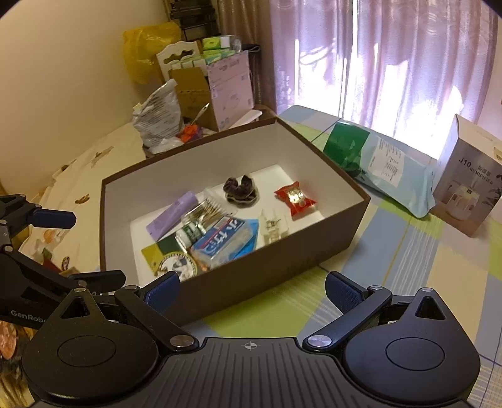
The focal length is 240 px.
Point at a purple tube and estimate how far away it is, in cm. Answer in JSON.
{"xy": [171, 215], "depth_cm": 41.5}
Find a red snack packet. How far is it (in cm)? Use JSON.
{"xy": [295, 198], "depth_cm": 40.4}
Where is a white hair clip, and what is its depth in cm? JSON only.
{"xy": [273, 228], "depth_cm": 34.6}
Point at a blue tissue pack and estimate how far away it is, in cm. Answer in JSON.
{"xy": [223, 240], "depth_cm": 33.2}
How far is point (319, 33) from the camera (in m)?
1.078
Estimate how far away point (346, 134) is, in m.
0.431
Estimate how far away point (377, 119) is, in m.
1.304
